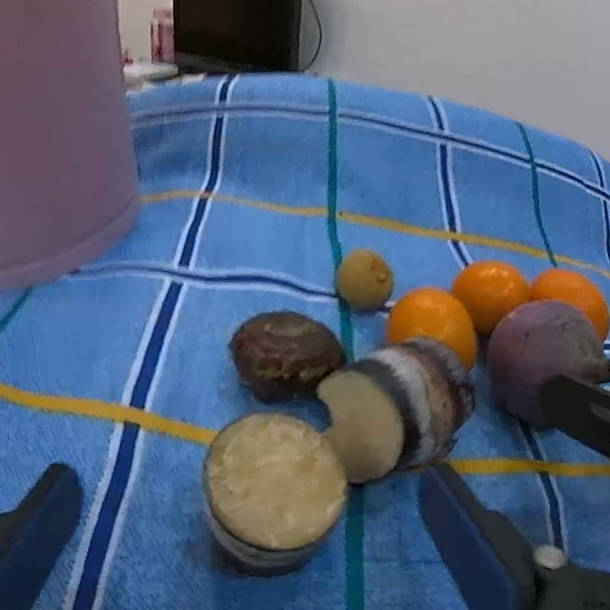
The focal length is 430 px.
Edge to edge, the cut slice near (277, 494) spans 3.6 cm.
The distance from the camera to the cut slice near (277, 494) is 9.9 cm.
